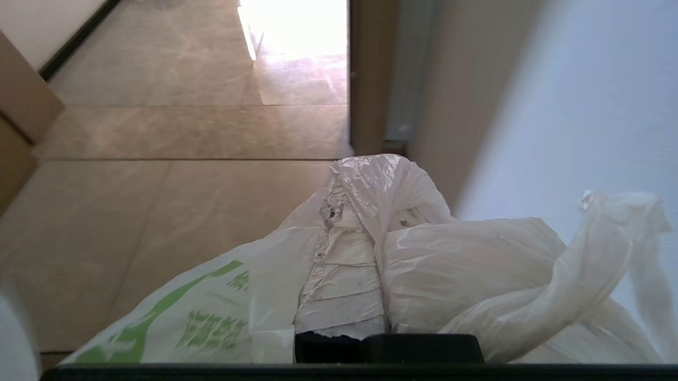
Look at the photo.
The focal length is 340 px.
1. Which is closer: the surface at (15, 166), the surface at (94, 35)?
The surface at (15, 166).
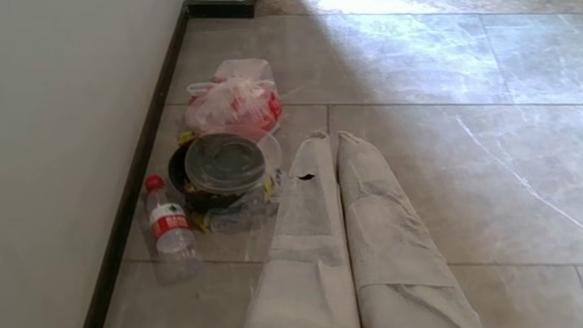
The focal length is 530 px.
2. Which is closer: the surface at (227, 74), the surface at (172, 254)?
The surface at (172, 254).
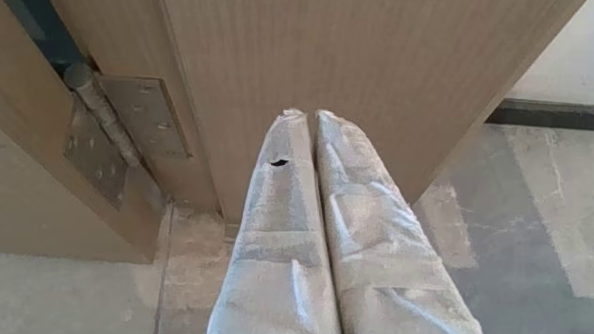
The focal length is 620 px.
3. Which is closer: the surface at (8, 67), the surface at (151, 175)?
The surface at (8, 67).
